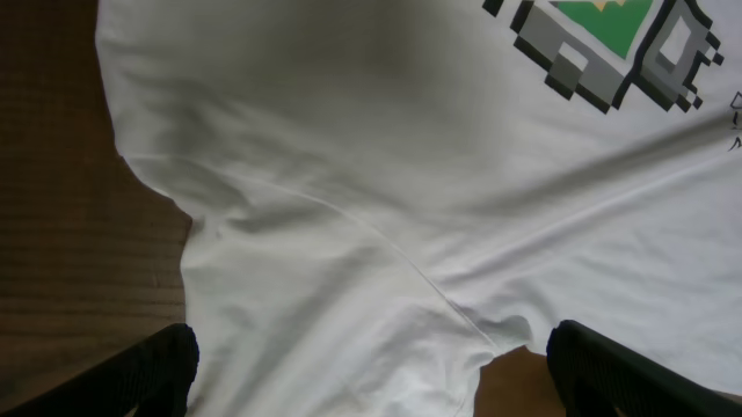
Check: the creased T-shirt at [446, 166] lies to the left of the end effector?
a: Yes
b: No
b
fingertips to the creased T-shirt at [446, 166], forward component along the approach axis only?
a: 113 millimetres
b: 202 millimetres
a
